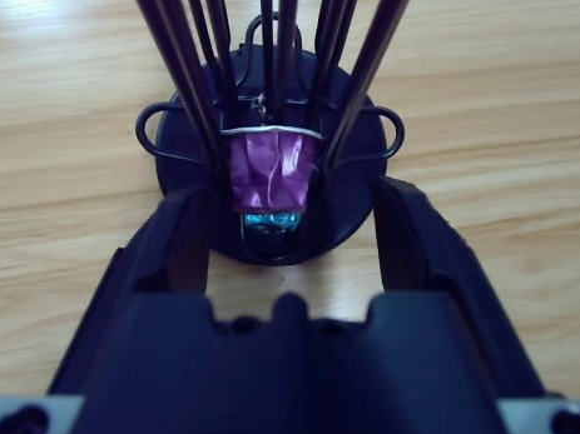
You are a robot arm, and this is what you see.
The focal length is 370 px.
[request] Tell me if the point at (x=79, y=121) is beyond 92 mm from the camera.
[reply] yes
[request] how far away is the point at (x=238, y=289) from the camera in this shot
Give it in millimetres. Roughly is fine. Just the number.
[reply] 172
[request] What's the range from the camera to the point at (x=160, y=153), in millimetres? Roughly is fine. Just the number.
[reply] 166
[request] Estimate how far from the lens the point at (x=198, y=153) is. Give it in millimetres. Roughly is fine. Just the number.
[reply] 171
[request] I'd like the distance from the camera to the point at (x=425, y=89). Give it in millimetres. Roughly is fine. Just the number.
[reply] 196
